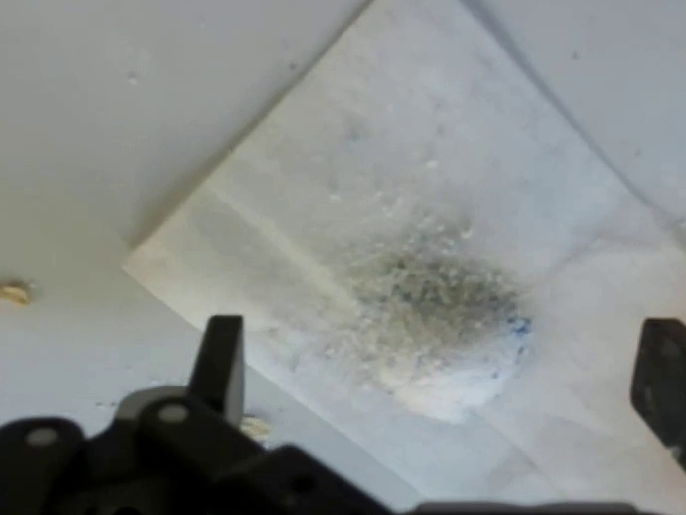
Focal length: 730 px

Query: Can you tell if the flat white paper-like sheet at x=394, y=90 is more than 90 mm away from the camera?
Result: Yes.
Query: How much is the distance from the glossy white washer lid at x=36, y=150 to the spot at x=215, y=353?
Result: Roughly 68 mm.
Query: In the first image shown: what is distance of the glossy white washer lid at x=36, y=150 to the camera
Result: Roughly 163 mm.
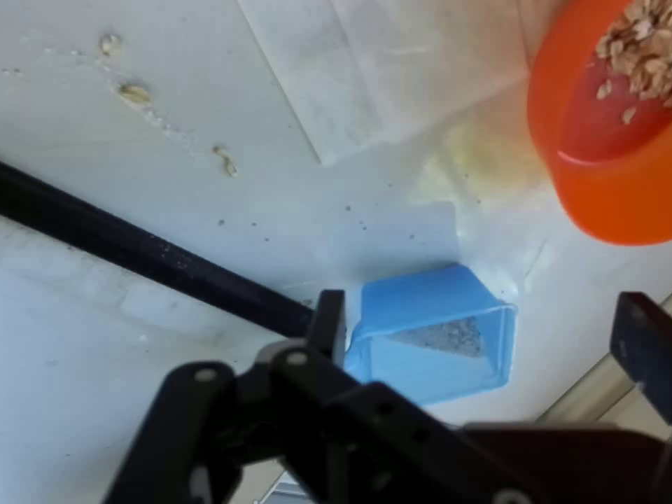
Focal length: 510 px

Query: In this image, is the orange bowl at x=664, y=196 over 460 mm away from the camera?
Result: No.
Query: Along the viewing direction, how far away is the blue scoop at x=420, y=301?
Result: Roughly 243 mm.
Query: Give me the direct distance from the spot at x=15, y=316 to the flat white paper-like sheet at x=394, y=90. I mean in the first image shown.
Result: Roughly 109 mm.
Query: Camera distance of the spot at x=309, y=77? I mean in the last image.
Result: Roughly 200 mm.
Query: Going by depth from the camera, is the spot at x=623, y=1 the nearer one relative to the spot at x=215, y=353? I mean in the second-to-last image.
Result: No.
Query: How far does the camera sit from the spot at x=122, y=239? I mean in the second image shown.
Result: Roughly 226 mm.
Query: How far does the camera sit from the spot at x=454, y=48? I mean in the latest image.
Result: Roughly 201 mm.
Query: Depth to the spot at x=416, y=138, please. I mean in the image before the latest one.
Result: Roughly 168 mm.
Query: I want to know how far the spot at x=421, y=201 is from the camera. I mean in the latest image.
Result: Roughly 241 mm.
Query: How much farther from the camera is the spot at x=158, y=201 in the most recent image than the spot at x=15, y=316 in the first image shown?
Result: 43 mm.
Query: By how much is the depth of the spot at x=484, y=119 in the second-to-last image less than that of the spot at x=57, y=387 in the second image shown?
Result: 104 mm.
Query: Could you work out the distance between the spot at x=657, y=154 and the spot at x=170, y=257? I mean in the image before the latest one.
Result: Roughly 117 mm.
